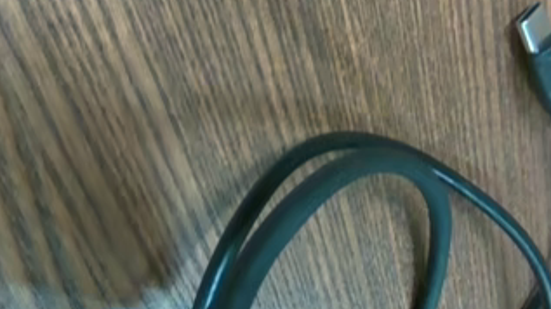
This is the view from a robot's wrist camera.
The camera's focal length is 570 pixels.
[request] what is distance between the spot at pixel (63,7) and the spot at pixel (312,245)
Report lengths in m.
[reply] Straight line: 0.07 m.
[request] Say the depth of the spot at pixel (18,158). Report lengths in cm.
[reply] Somewhere near 8 cm.
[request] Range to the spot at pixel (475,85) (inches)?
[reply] 5 in.
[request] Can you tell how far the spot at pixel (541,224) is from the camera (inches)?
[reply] I'd estimate 6 in.
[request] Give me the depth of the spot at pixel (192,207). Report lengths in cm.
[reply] It's about 10 cm away.
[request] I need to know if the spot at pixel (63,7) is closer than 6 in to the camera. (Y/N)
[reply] Y
